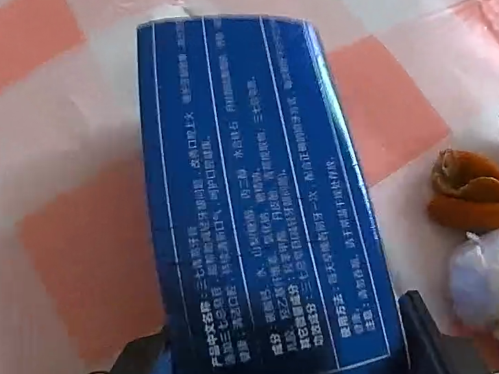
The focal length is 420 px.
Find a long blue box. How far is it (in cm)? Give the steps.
Pixel: (269, 188)
Endpoints: (162, 297), (383, 252)
Size in pixels = √((383 - 162)² + (297 - 252)²) = 226 px
Physical size ≈ 5.5 cm
Depth = focal length · physical size / size in pixels = 420 · 5.5 / 226 = 10.2 cm
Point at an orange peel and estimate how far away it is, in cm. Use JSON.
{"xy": [481, 198], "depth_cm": 14.4}
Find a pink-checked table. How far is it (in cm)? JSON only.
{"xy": [36, 40], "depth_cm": 14.5}
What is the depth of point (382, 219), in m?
0.15
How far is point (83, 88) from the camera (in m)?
0.14
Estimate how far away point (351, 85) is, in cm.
16.5
